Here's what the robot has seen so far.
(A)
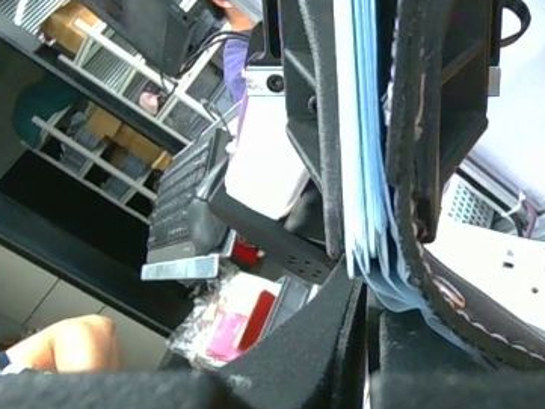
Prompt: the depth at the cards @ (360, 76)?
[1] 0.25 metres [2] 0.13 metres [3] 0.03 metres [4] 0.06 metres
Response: 2

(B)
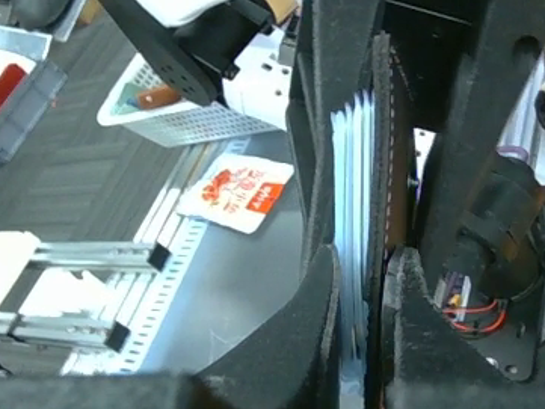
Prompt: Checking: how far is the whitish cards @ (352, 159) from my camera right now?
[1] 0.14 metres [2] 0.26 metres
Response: 1

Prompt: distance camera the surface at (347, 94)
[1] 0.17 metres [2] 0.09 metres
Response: 1

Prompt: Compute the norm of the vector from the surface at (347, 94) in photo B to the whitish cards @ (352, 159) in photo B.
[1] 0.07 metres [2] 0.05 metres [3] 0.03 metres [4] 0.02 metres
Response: 3

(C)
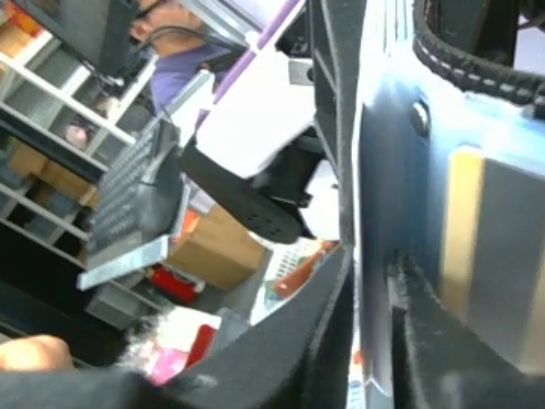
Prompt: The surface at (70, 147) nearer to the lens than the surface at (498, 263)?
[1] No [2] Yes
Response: 1

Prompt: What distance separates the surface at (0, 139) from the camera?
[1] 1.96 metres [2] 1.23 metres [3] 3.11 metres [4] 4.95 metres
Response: 4

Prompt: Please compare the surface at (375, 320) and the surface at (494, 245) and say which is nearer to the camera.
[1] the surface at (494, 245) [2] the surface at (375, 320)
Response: 1

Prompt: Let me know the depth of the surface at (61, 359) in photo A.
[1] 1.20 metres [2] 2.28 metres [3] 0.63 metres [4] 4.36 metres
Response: 1

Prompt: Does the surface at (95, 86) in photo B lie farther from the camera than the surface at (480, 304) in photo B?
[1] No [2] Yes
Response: 2

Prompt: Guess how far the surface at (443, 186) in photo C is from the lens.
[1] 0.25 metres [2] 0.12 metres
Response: 2

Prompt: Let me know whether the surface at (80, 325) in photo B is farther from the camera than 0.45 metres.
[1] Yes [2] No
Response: 1

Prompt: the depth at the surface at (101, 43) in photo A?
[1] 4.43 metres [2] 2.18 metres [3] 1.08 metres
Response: 1

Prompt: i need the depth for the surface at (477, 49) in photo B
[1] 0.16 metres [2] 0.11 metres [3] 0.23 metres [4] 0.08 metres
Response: 1

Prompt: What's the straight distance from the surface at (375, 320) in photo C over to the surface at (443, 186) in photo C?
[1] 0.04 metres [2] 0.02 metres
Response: 1

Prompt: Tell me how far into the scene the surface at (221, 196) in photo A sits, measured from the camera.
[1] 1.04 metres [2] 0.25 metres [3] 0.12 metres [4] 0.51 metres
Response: 4

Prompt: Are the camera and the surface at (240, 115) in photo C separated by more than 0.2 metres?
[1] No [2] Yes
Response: 2

